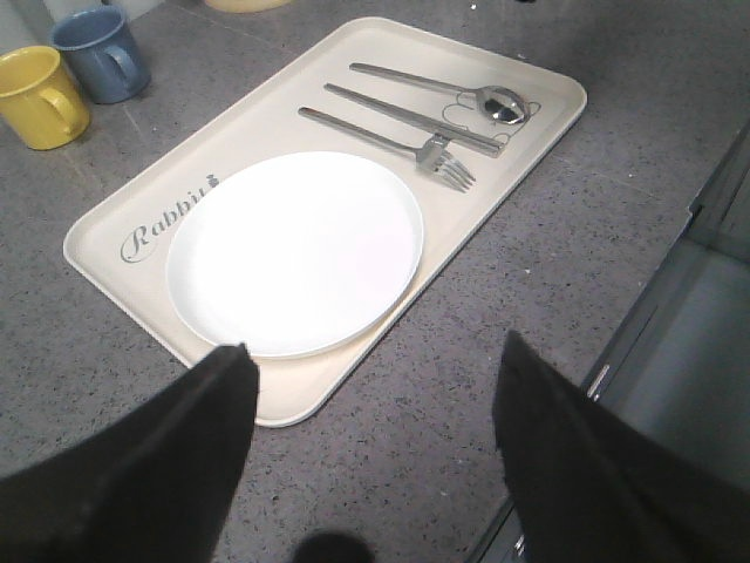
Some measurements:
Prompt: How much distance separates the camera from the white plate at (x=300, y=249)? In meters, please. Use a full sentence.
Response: In this image, the depth of the white plate at (x=300, y=249) is roughly 0.420 m.

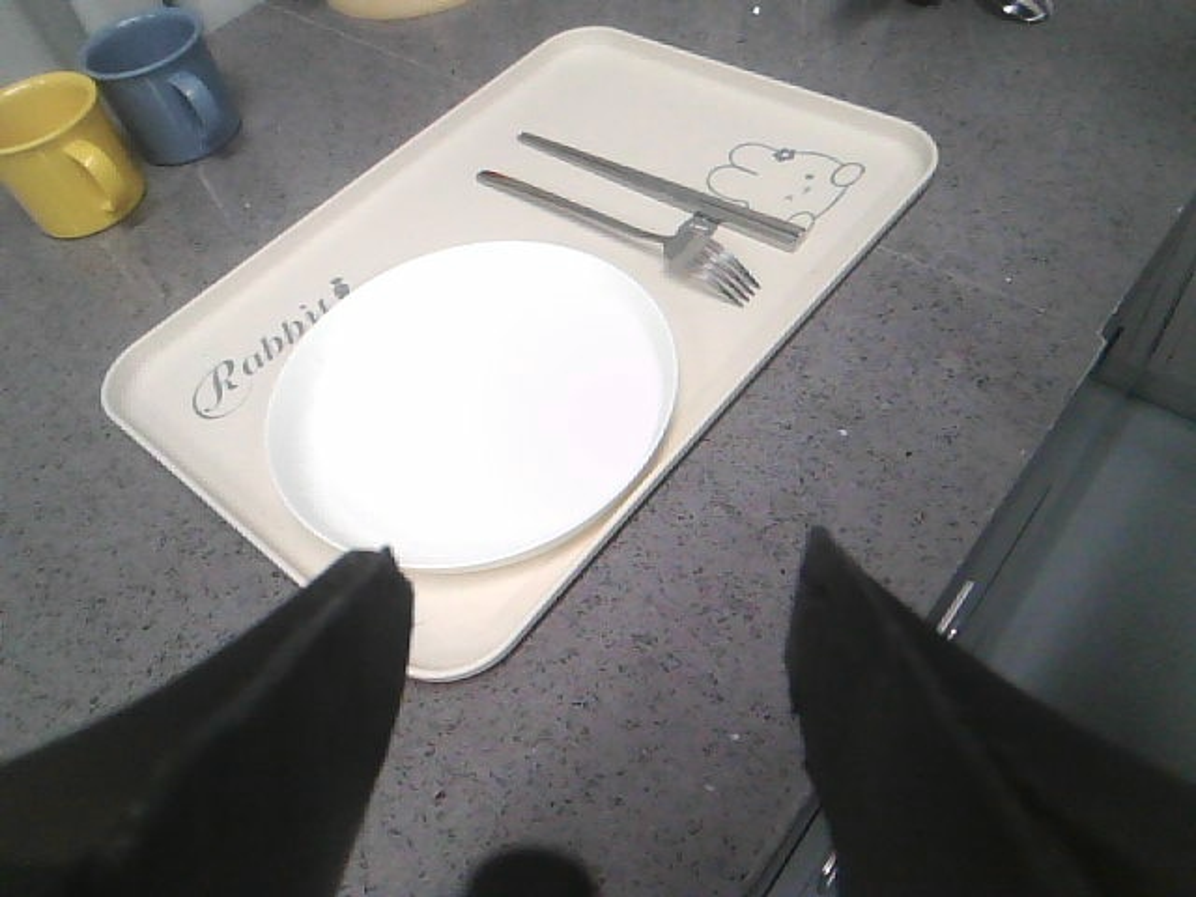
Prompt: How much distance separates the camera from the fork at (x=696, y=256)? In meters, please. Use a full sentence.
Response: In this image, the depth of the fork at (x=696, y=256) is roughly 0.449 m.

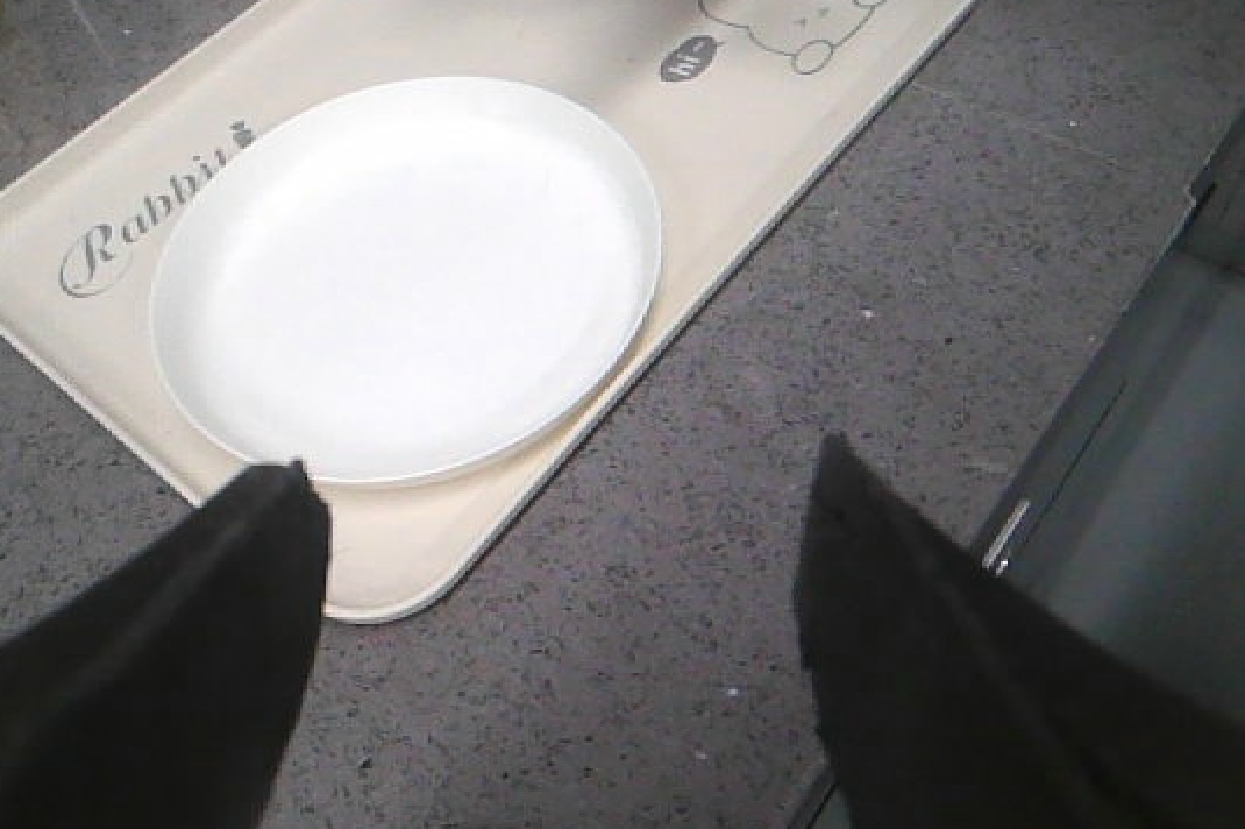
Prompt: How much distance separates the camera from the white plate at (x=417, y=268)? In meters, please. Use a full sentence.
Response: In this image, the depth of the white plate at (x=417, y=268) is roughly 0.420 m.

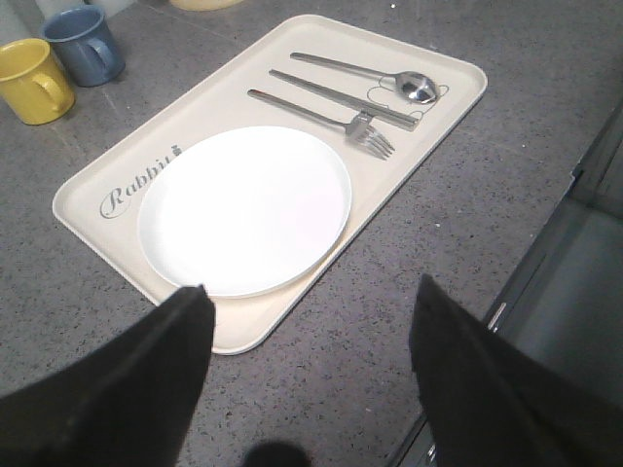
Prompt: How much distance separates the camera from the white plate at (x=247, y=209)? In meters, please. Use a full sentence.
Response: In this image, the depth of the white plate at (x=247, y=209) is roughly 0.419 m.

